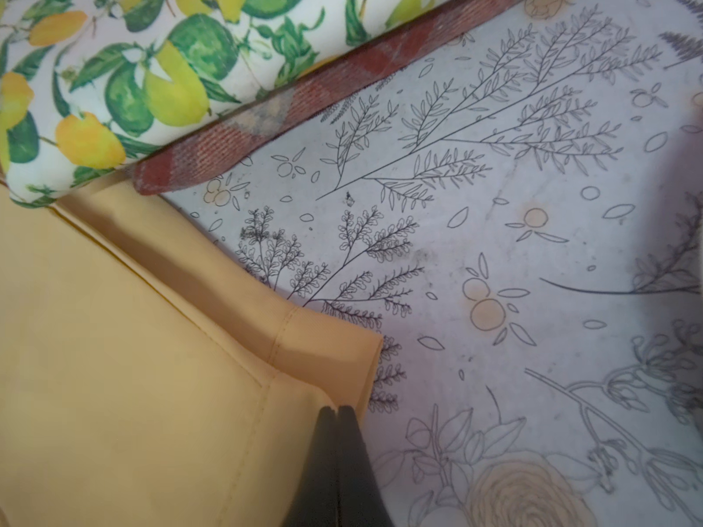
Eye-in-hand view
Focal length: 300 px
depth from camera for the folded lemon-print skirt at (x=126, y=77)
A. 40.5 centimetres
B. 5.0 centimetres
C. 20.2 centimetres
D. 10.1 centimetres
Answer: D
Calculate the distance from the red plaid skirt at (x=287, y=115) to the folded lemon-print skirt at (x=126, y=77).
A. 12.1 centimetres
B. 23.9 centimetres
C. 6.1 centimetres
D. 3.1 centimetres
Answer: C
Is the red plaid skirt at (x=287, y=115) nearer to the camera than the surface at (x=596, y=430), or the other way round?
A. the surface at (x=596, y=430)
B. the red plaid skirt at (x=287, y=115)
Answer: A
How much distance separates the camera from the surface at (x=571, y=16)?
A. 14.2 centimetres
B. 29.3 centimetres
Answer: A
